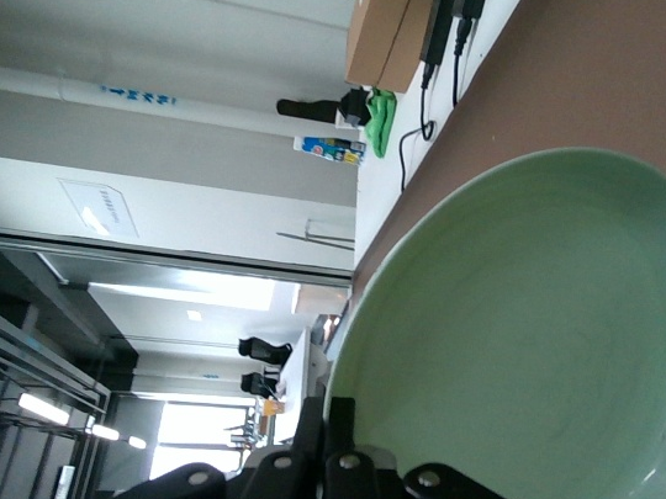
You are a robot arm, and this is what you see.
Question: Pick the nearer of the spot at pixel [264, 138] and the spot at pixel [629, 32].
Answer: The spot at pixel [629, 32]

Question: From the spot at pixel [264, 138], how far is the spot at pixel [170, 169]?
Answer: Around 55 centimeters

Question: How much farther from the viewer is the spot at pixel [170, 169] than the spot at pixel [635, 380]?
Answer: Around 248 centimeters

